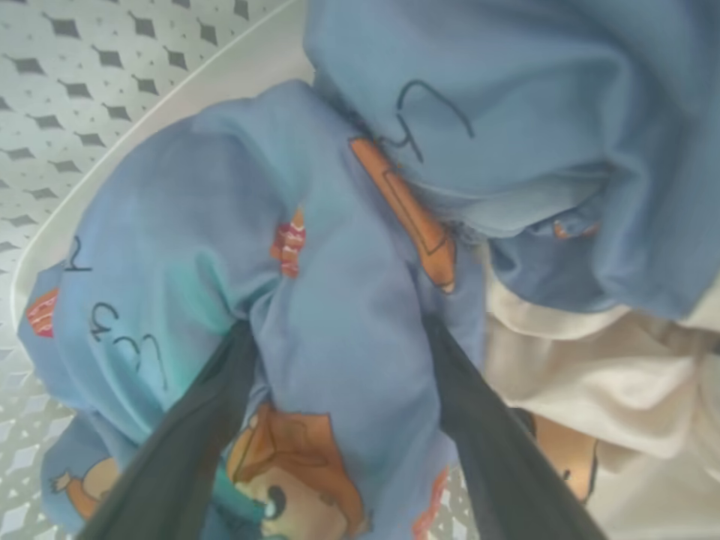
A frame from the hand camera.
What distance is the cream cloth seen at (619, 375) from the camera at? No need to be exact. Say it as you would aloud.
nine centimetres
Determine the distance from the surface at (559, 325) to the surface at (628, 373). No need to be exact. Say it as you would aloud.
two centimetres
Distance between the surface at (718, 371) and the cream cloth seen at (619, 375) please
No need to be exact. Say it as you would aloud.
two centimetres
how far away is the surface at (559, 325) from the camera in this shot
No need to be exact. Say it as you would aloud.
nine centimetres
